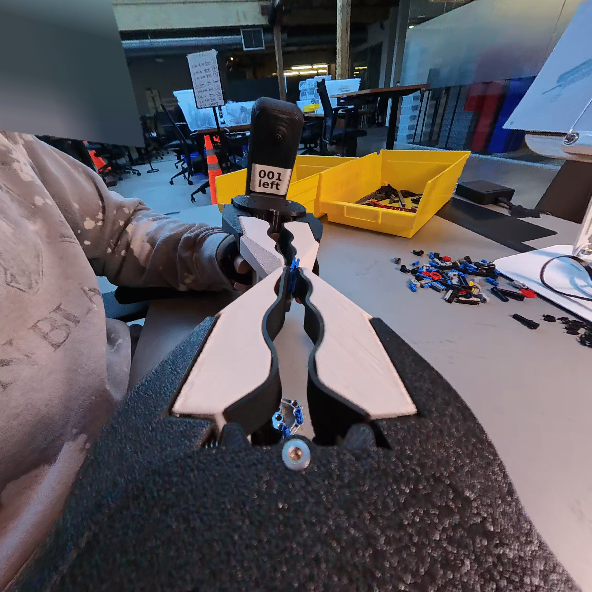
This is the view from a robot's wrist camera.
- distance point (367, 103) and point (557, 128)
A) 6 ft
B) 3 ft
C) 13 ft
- C
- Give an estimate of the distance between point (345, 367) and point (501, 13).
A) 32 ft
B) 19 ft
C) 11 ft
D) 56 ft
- B
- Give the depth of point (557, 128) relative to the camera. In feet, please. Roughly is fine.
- 1 ft
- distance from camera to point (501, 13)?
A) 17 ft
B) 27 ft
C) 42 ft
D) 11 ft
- D
